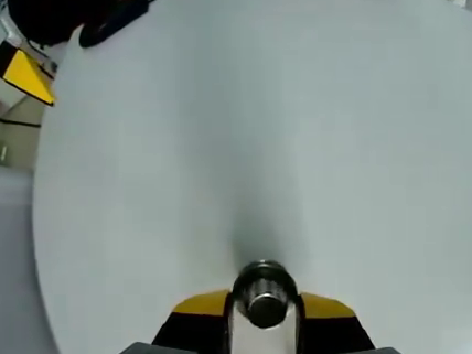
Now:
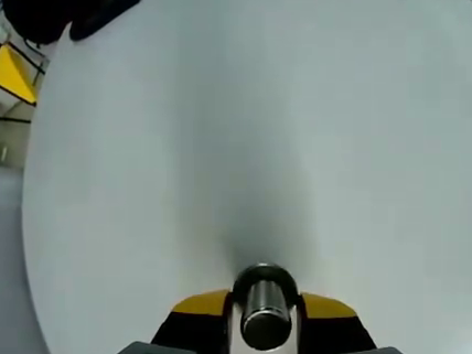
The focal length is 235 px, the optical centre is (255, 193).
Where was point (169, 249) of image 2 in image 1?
[180, 247]
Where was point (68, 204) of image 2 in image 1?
[81, 205]
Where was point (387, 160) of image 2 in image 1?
[376, 169]
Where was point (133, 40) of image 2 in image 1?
[143, 49]
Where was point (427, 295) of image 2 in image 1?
[413, 291]
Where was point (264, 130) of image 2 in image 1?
[266, 141]
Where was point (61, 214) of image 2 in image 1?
[73, 214]
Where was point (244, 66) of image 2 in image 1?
[248, 81]
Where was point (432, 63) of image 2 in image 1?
[424, 77]
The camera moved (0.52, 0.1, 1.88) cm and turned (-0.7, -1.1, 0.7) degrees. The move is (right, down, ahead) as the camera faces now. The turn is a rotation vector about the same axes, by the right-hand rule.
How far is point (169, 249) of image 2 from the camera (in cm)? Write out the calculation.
In image 1: (180, 247)
Lens distortion: too large to triangulate
Depth by eye ≈ 14.0 cm
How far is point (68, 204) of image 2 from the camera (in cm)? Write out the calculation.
In image 1: (81, 205)
Lens distortion: too large to triangulate
Depth by eye ≈ 15.0 cm
